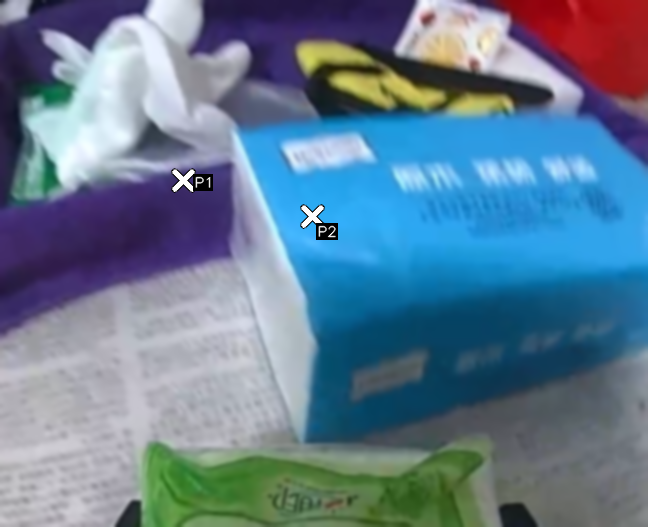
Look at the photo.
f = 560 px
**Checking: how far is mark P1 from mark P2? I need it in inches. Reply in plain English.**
Approximately 2.5 inches.

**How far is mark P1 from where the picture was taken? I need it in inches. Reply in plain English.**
Maybe 7.5 inches.

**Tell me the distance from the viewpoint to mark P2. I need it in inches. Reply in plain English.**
Roughly 5.9 inches from the viewpoint.

